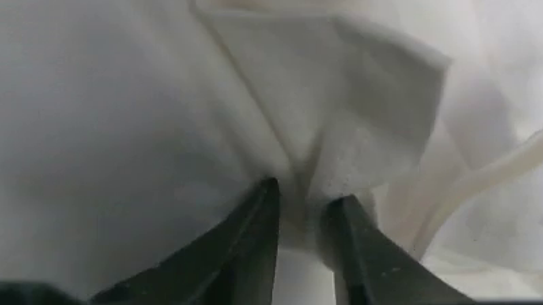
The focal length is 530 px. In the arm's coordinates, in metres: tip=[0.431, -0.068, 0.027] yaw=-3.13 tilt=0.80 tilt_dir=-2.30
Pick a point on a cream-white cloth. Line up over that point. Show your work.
Cream-white cloth: pixel (413, 7)
Where the gripper would land: (289, 187)
Offset right in the picture ≈ 0.045 m
Offset up in the picture ≈ 0.049 m
Picture right, in the arm's axes = (cos(yaw), sin(yaw)) = (cos(-3.13), sin(-3.13)) = (-1.000, -0.012)
Picture up, in the arm's axes = (-sin(yaw), cos(yaw)) = (0.012, -1.000)
Move = offset right × picture right + offset up × picture up = 0.045 × (-1.000, -0.012) + 0.049 × (0.012, -1.000) = (-0.044, -0.050) m
New position = tip + move = (0.431, -0.068) + (-0.044, -0.050) = (0.387, -0.118) m
Distance to move = √((-0.044)² + (-0.050)²) = 0.067 m
Lined up before moving (within 0.02 m)? 0.067 ≥ 0.02, so no
